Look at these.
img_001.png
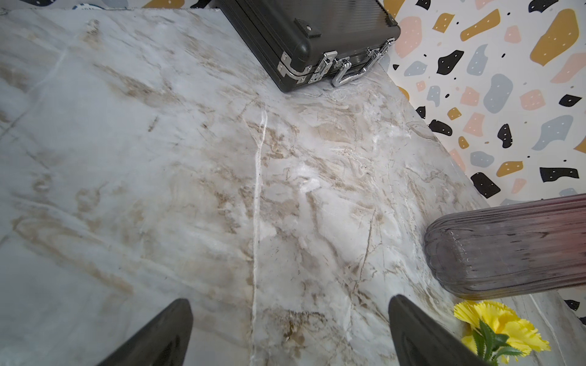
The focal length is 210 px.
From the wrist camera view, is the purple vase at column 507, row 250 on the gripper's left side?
No.
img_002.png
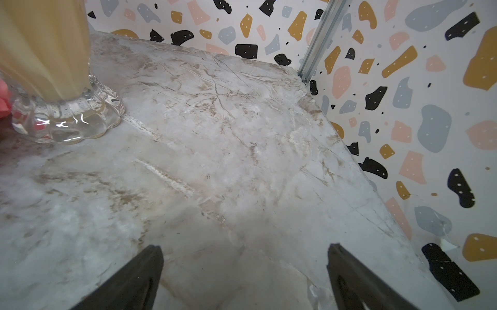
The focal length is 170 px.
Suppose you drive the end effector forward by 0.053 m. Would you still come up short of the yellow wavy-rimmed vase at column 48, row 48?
Yes.
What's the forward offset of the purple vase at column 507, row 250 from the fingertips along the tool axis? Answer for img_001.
Approx. 0.101 m.
